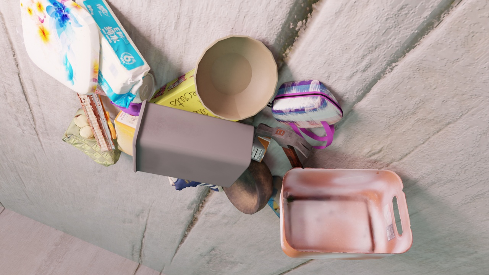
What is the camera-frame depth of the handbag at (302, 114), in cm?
70.9
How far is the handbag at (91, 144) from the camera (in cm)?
101.4
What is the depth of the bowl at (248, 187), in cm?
90.8
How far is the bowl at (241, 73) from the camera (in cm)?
63.9
